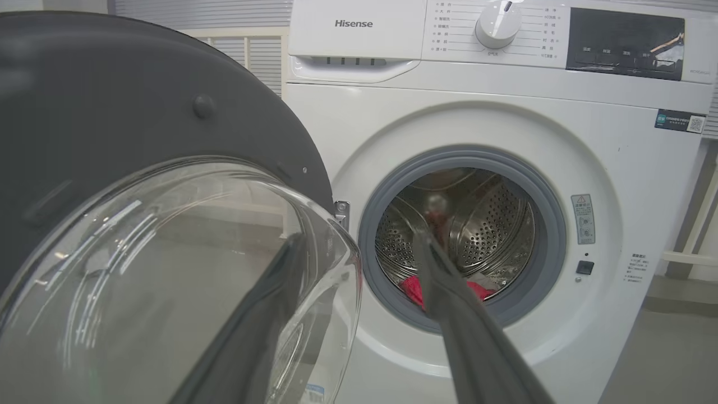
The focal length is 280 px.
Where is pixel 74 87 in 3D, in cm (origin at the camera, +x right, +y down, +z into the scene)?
(-14.3, -6.5, 12.9)

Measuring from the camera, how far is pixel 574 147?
385 millimetres

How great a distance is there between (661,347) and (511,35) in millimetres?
1272

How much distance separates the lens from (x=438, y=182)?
2.517 feet

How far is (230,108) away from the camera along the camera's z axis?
215 millimetres

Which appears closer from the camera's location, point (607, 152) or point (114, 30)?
point (114, 30)

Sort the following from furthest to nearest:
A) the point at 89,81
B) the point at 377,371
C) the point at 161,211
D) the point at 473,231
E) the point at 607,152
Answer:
1. the point at 473,231
2. the point at 377,371
3. the point at 607,152
4. the point at 161,211
5. the point at 89,81

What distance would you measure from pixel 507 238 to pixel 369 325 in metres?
0.50

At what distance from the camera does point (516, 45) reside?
0.36 m

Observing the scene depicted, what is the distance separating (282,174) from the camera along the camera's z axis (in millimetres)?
290

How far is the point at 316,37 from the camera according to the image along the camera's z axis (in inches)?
16.10

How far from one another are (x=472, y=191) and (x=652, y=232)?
41.0cm

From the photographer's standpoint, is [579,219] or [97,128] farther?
[579,219]

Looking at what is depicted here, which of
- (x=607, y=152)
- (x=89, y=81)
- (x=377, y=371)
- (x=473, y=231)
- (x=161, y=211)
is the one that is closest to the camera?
(x=89, y=81)

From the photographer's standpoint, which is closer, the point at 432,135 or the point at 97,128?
the point at 97,128

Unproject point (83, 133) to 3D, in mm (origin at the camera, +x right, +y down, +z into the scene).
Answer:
(-143, -44, 137)

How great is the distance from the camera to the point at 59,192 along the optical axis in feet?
0.43

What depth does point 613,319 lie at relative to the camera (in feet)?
1.40

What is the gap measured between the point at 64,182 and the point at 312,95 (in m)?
0.35

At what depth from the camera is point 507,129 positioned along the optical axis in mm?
398

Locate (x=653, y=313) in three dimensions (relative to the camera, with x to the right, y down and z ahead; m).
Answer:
(1.254, 0.411, 1.094)

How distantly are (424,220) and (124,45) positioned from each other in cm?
74.4

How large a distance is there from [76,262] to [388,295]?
438 millimetres
